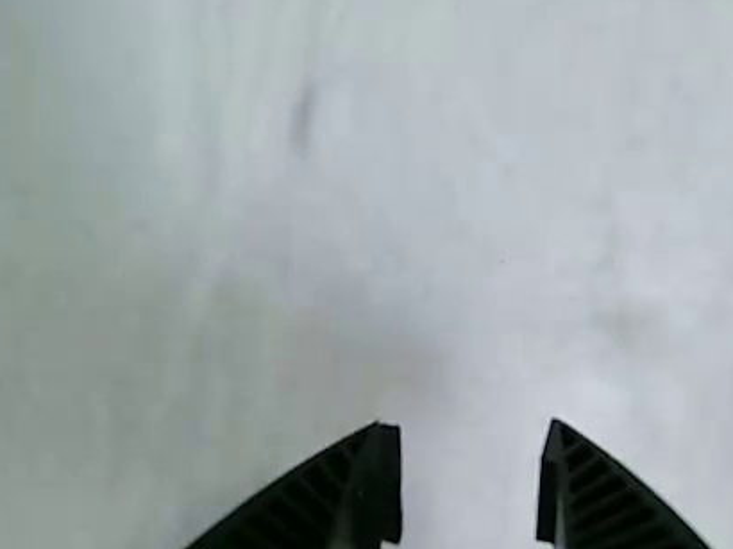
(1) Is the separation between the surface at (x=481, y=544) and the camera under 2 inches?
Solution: No.
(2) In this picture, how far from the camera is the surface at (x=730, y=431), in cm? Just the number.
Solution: 14.7
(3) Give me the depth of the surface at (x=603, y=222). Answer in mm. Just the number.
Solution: 156
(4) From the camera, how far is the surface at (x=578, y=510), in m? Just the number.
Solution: 0.105
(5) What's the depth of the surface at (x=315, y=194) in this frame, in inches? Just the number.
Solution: 6.5
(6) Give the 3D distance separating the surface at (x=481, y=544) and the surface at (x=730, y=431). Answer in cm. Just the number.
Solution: 5.2
